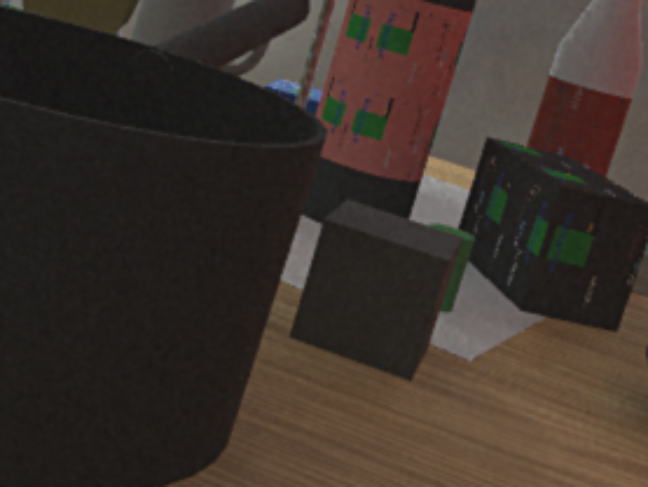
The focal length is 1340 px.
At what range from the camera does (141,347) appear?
400 mm

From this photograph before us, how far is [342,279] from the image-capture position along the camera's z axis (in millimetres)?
605

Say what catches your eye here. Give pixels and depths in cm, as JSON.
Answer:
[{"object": "block", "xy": [375, 289], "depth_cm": 60.3}]

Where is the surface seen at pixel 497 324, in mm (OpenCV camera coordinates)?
(91, 42, 741)

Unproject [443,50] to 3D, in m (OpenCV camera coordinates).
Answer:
(0.072, -0.118, 0.826)

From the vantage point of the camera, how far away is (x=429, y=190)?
106.5cm

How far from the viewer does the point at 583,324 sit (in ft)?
2.605

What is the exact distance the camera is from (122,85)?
0.553 metres

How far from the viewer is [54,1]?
866mm

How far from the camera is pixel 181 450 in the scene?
0.433 metres

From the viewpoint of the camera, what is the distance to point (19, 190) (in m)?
0.367
